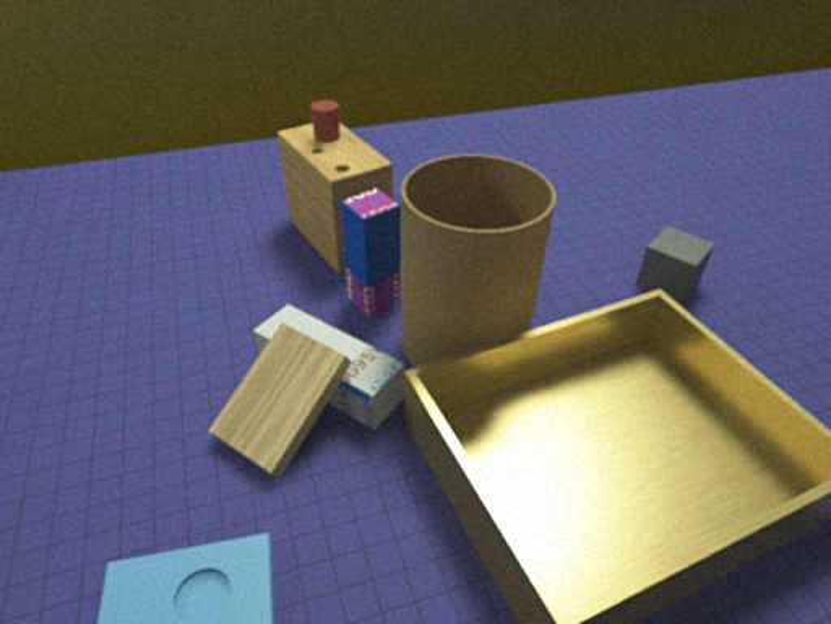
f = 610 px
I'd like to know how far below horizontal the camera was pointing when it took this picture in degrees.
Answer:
41°.
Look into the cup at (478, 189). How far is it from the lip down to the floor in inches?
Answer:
4.5 inches.
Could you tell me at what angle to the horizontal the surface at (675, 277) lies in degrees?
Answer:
90°.
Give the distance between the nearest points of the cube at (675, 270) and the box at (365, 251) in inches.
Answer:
7.0 inches.
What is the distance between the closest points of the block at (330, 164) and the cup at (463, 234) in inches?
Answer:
2.8 inches.
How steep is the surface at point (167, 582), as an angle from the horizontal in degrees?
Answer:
1°.
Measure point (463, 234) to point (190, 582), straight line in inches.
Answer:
8.2 inches.
